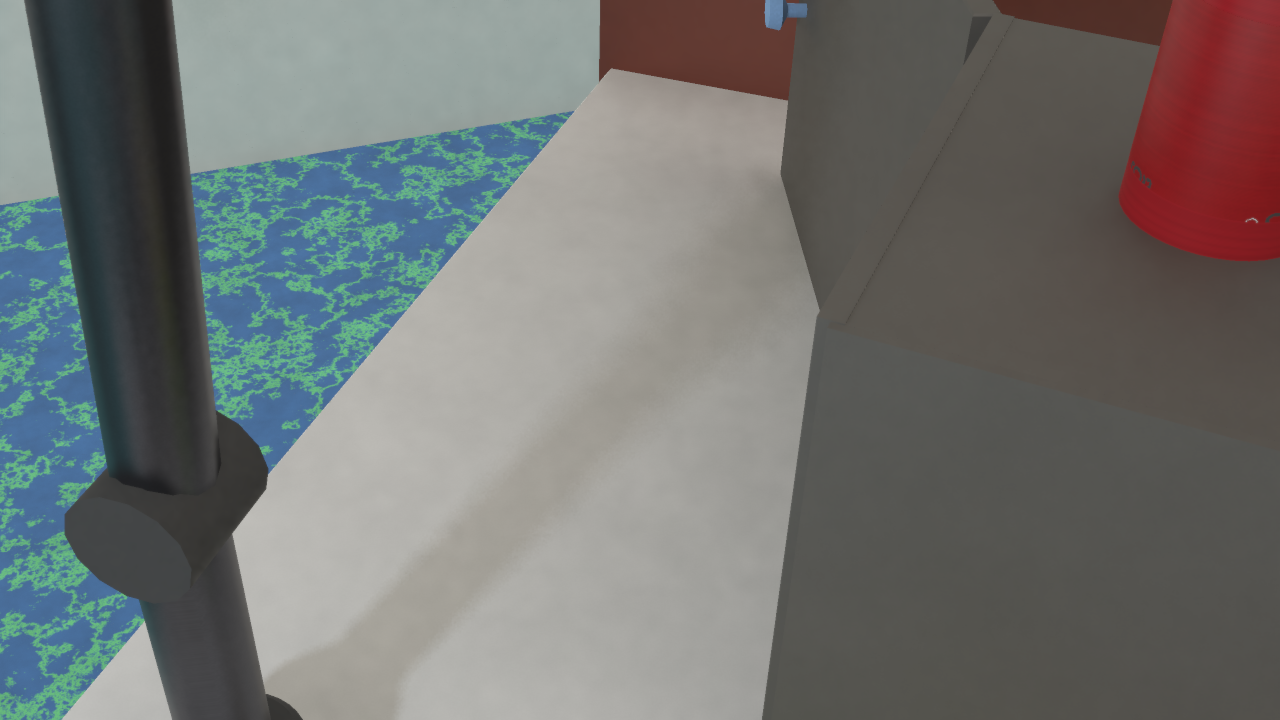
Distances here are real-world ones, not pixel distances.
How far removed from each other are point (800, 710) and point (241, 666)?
0.230 metres

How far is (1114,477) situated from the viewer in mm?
402

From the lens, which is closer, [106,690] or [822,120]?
[106,690]

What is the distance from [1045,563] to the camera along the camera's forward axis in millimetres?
430

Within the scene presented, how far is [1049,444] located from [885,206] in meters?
0.108

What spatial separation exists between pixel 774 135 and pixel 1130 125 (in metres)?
0.644

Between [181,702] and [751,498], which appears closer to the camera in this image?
[181,702]

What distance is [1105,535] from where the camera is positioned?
415 millimetres

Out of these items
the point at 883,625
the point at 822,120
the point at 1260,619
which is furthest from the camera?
the point at 822,120

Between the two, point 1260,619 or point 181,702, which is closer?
point 1260,619

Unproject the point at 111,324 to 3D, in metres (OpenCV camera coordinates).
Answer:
(-0.171, -0.011, 0.443)

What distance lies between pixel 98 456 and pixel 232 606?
61.71 inches

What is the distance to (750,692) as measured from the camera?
689 mm

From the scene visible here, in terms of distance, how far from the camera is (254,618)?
0.717 m

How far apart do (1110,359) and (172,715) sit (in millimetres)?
407

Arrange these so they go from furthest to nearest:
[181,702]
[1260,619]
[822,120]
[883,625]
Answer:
1. [822,120]
2. [181,702]
3. [883,625]
4. [1260,619]

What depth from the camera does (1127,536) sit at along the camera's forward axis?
41.2 centimetres

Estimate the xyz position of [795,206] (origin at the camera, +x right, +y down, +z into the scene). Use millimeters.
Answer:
(118, -116, 1036)

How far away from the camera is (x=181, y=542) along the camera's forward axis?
487 millimetres

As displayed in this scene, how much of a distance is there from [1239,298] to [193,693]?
0.422 meters

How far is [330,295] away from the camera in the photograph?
7.614ft

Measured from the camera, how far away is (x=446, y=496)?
31.28 inches

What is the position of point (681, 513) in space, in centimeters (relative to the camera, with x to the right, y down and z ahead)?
(2.4, 8.9, 79.0)
